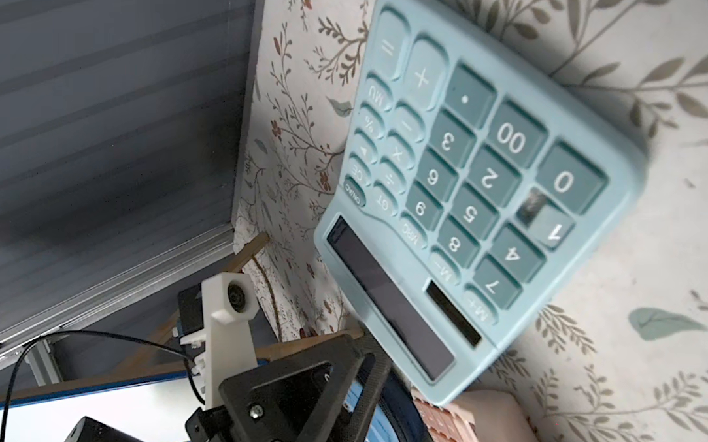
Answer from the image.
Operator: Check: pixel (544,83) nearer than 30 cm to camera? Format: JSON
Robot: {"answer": true}
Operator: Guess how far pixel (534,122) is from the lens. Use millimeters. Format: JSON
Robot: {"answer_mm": 140}
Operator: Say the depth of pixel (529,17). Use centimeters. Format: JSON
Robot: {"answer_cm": 14.4}
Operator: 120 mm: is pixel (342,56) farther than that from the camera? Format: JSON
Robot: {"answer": true}
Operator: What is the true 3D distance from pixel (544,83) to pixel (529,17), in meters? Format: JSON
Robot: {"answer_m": 0.021}
